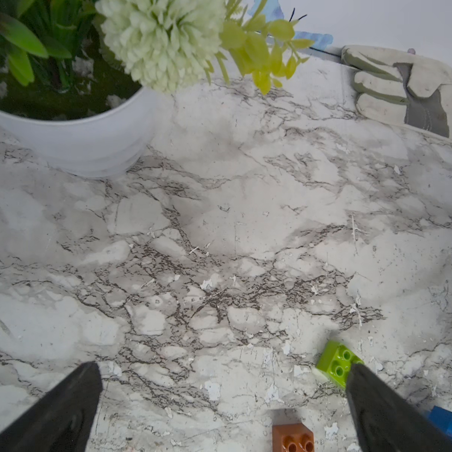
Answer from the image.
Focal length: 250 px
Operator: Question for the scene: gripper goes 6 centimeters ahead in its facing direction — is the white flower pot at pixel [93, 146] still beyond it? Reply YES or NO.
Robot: YES
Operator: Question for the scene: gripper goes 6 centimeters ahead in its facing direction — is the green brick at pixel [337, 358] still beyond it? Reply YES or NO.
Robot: YES
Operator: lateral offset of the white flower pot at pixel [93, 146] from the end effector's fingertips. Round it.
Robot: Left 8 centimeters
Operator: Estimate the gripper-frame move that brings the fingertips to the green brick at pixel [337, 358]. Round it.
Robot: Right 11 centimeters; down 13 centimeters; forward 10 centimeters
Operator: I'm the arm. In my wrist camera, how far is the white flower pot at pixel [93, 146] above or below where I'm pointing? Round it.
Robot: Up 6 centimeters
